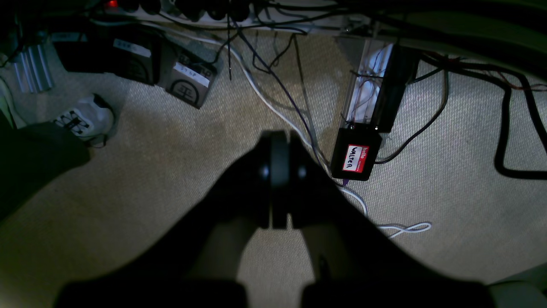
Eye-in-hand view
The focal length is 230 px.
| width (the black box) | 8.7 cm. |
